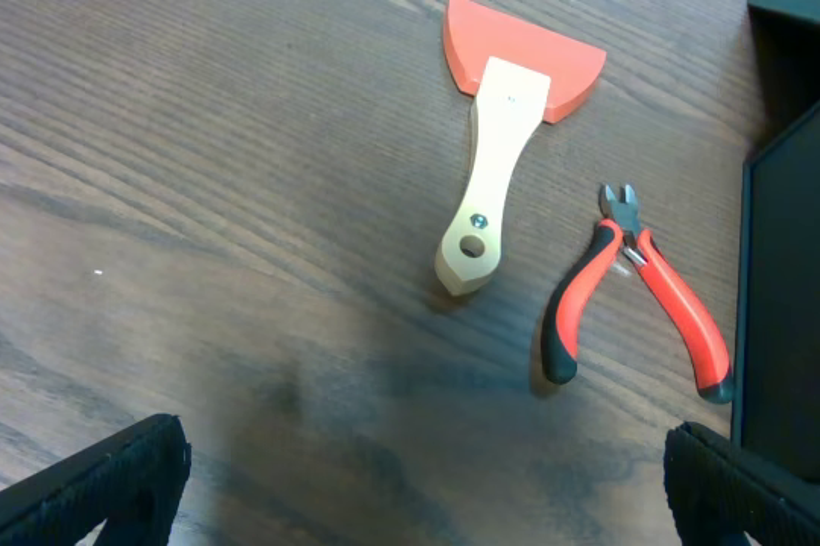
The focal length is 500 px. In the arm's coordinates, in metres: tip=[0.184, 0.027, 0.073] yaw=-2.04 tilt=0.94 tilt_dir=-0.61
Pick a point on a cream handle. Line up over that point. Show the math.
Cream handle: at (514, 88)
Where the gripper would land: (380, 483)
Gap right in the picture ~ 0.054 m
Gap up in the picture ~ 0.179 m
Picture right, in the arm's axes = (cos(yaw), sin(yaw)) = (cos(-2.04), sin(-2.04)) = (-0.452, -0.892)
Picture up, in the arm's axes = (-sin(yaw), cos(yaw)) = (0.892, -0.452)
Move = gap right * picture right + gap up * picture up = 0.054 * (-0.452, -0.892) + 0.179 * (0.892, -0.452) = (0.135, -0.129) m
Goal = tip + move = (0.184, 0.027) + (0.135, -0.129) = (0.319, -0.102) m
Distance to move = sqrt(0.135**2 + (-0.129)**2) = 0.187 m
Lined up before moving (within 0.02 m)? 0.187 >= 0.02, so no
